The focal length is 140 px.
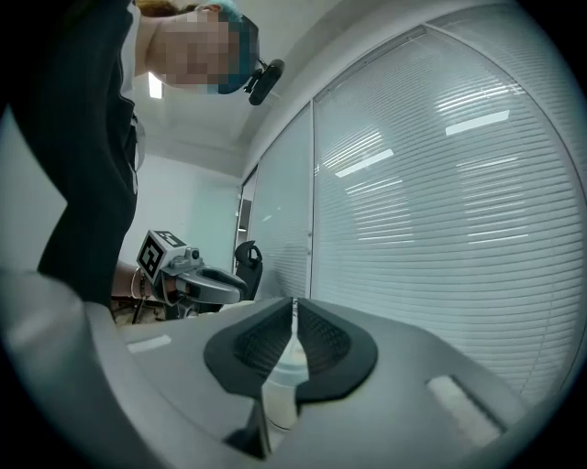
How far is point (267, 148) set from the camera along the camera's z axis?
1587mm

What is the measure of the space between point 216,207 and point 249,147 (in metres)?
1.443

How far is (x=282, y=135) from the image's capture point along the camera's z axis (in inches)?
50.60

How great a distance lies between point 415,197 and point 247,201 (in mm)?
2572

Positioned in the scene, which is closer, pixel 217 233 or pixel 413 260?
pixel 413 260

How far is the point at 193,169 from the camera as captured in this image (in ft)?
6.606

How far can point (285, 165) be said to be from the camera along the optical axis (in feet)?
3.640

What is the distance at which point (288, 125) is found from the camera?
4.004 ft

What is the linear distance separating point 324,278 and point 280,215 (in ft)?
1.957

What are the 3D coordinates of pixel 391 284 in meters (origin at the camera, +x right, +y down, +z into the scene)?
(0.314, 0.171, 0.396)

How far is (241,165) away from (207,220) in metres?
1.289

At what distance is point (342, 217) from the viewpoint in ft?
1.964

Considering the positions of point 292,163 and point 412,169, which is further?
point 292,163

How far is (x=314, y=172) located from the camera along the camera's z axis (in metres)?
0.782

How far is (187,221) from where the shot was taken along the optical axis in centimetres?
193.1

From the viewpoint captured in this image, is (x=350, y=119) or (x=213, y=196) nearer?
(x=350, y=119)

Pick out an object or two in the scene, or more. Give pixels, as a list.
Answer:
- bottle (281, 396)

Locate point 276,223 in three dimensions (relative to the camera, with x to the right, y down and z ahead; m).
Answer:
(-0.155, -0.077, 1.073)
